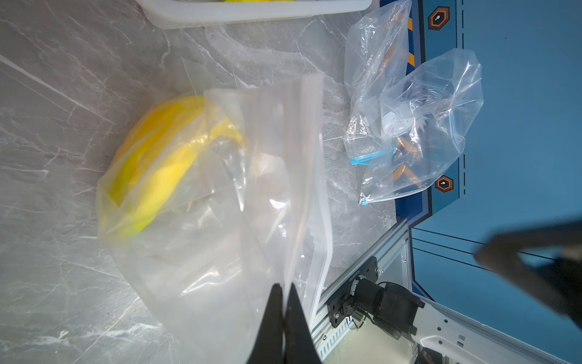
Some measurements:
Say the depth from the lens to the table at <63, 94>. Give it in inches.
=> 7.7
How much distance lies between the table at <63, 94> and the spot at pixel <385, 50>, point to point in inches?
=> 18.5
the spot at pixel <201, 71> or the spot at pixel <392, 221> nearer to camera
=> spot at pixel <201, 71>
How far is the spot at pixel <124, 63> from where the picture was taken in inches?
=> 8.8
